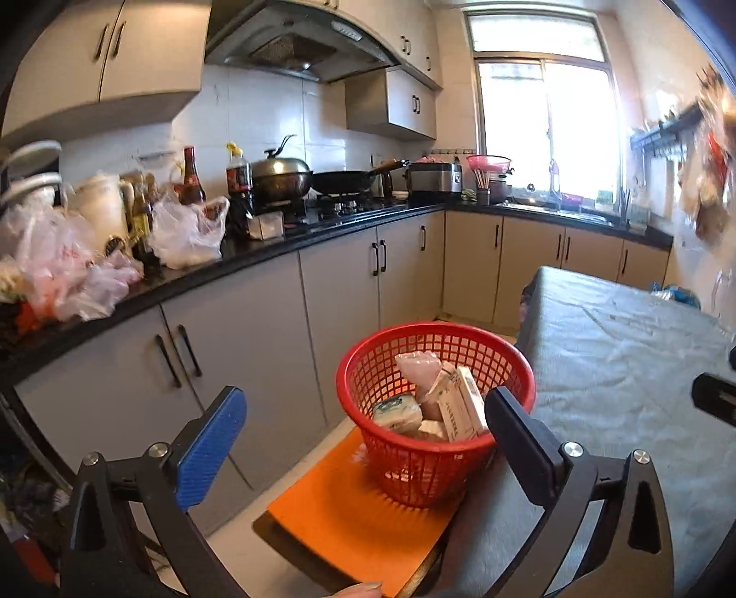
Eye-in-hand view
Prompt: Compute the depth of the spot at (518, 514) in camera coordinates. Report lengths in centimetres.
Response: The camera is 12.8 cm from the spot at (518, 514).

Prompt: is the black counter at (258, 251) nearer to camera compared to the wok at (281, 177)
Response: Yes

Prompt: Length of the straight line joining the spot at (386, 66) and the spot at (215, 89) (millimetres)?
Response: approx 827 mm

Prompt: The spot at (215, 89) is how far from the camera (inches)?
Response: Estimated at 30.6 in.

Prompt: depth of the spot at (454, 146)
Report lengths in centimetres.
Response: It's 183.1 cm away.

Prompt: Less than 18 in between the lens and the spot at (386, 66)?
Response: No

